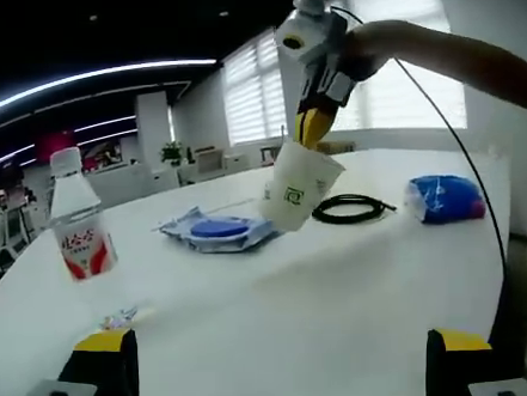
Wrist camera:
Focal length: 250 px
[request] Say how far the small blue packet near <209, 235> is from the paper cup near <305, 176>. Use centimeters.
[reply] 21.5
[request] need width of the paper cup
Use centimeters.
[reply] 5.3
